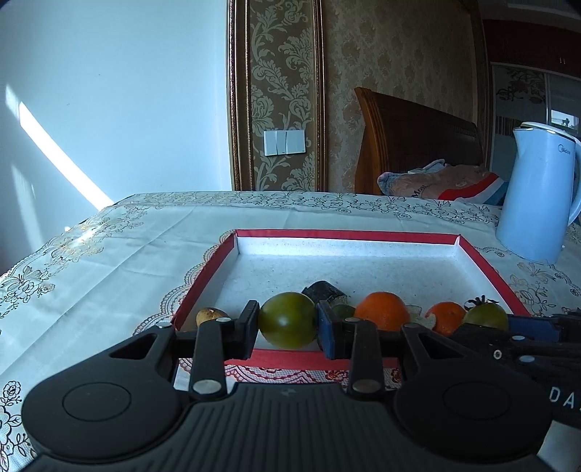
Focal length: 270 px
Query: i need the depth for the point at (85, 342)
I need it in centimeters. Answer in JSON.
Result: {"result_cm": 20}
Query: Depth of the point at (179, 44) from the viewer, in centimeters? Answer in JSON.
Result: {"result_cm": 66}
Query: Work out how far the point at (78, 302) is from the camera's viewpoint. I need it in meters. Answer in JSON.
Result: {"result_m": 0.26}
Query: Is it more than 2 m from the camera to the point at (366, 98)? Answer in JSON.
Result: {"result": false}
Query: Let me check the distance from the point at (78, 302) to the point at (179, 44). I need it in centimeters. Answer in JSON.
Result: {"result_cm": 83}
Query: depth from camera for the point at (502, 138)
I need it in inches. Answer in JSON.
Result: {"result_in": 96}
